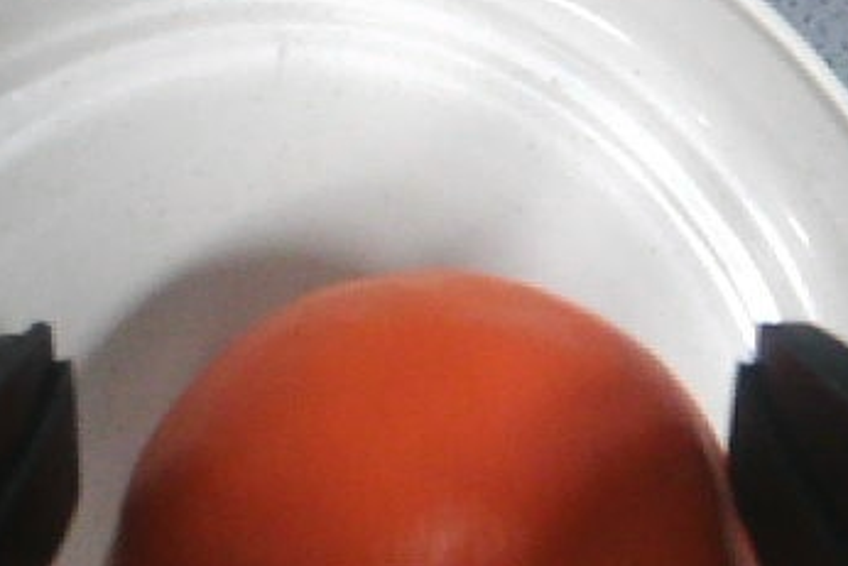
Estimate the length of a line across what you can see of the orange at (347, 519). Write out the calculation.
Actual size ≈ 5.7 cm
Opposite edges: (121, 519), (734, 519)
Apparent size = 734 − 121 = 613 px
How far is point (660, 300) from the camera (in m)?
0.191
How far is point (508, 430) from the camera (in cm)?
10.3
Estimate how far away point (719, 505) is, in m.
0.113
